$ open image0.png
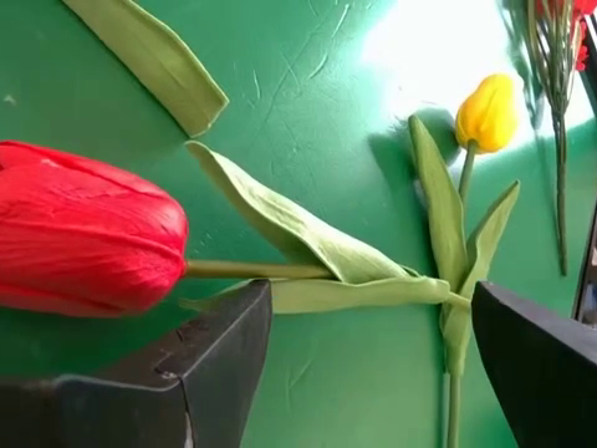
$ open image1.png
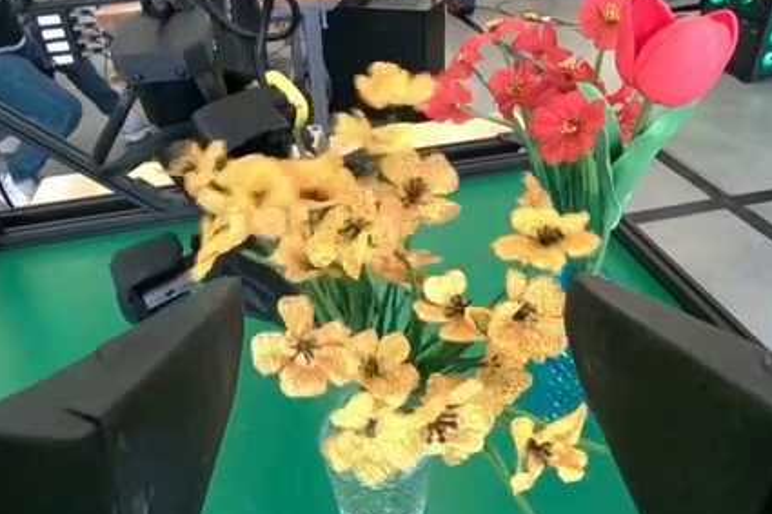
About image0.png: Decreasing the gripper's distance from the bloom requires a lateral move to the left.
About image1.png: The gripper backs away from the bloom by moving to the left.
